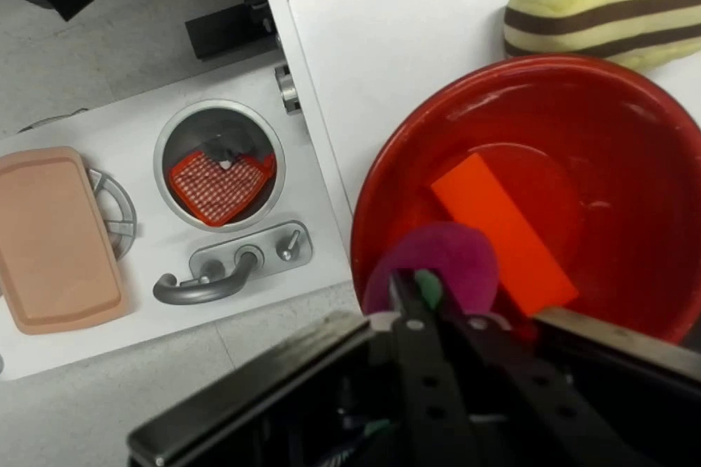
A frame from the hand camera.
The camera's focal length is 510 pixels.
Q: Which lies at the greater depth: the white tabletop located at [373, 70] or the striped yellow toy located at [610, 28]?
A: The white tabletop.
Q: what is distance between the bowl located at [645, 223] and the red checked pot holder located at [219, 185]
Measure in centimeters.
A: Around 50.5 cm.
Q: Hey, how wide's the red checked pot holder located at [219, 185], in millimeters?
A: Around 111 mm.
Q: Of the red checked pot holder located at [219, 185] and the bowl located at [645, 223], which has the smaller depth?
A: The bowl.
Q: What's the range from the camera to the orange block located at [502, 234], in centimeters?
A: Around 24.6 cm.
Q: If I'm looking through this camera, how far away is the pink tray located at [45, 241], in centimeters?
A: Around 63.0 cm.
